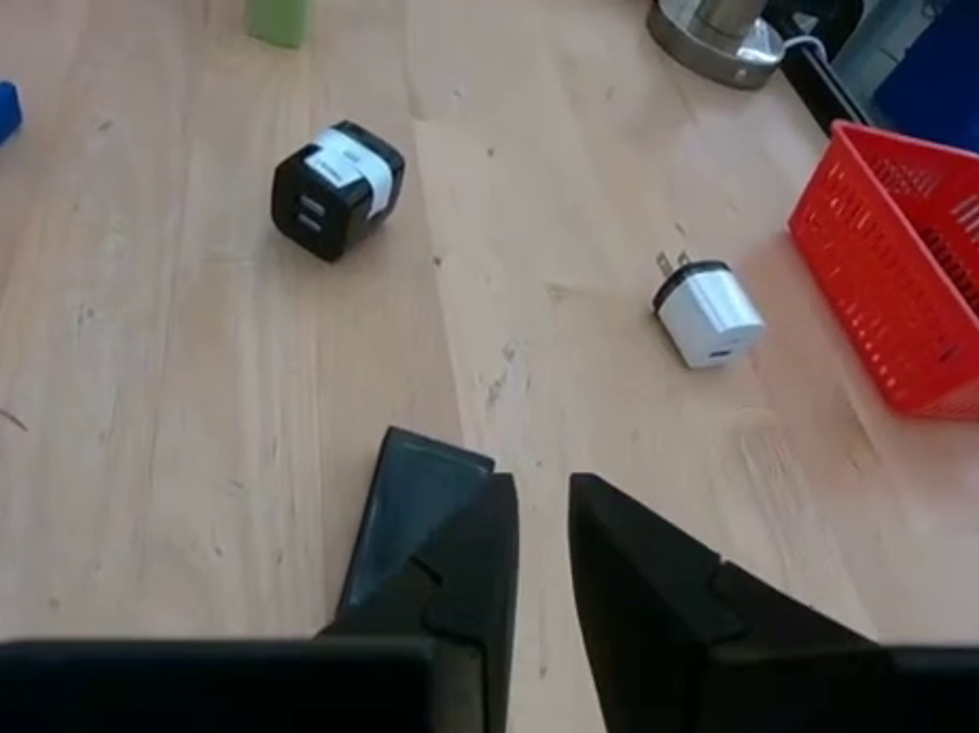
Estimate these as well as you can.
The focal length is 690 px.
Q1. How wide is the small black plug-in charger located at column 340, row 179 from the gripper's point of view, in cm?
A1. approx. 4.9 centimeters

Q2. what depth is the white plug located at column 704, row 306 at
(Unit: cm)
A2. approx. 27.0 centimeters

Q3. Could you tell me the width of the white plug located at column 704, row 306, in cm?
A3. approx. 3.3 centimeters

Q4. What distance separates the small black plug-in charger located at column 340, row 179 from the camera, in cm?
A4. approx. 23.5 centimeters

